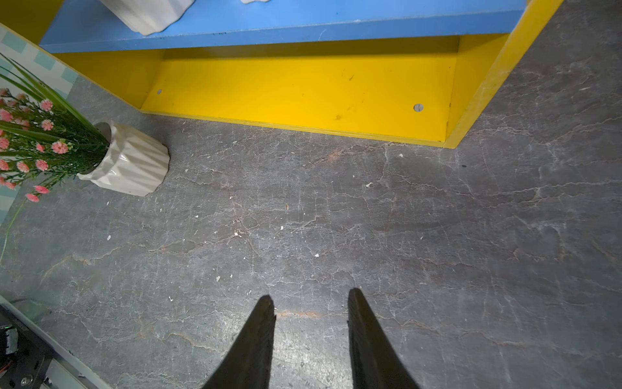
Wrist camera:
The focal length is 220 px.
**Question:** Is it the spot at pixel 77,40 or the spot at pixel 400,280 that's farther from the camera?
[1] the spot at pixel 400,280 [2] the spot at pixel 77,40
**Answer:** [2]

**Question:** What's the range from the camera to the spot at pixel 105,119?
[1] 0.118 m [2] 0.485 m [3] 0.189 m [4] 0.303 m
**Answer:** [4]

**Question:** Could you figure out which of the spot at pixel 123,196 and the spot at pixel 335,328 is farther away?
[1] the spot at pixel 123,196 [2] the spot at pixel 335,328
**Answer:** [1]

**Question:** Which is nearer in depth, the spot at pixel 93,55 or the spot at pixel 551,259?
[1] the spot at pixel 93,55 [2] the spot at pixel 551,259
**Answer:** [2]

**Question:** Give the 3D distance separating the spot at pixel 93,55 and the spot at pixel 77,40.
[1] 0.225 m [2] 0.096 m [3] 0.147 m
**Answer:** [2]

